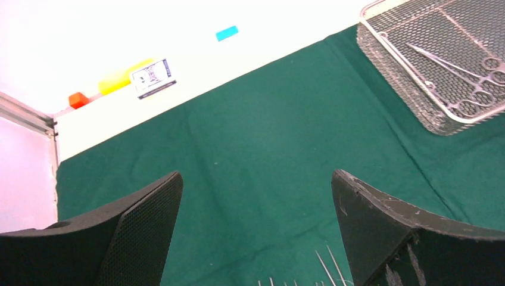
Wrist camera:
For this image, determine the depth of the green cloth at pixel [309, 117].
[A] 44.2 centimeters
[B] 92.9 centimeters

A

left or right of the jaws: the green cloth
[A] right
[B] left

A

